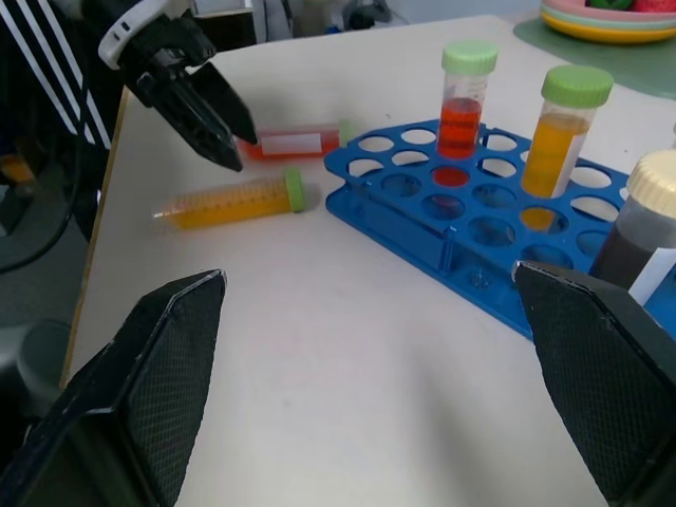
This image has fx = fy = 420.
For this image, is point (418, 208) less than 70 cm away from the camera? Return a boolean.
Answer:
True
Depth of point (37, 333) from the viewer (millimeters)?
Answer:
389 mm
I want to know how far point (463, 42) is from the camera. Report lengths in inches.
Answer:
11.0 in
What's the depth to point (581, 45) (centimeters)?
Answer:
60.0 cm
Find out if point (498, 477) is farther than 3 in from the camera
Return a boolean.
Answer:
True
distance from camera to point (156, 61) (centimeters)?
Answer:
26.5 cm
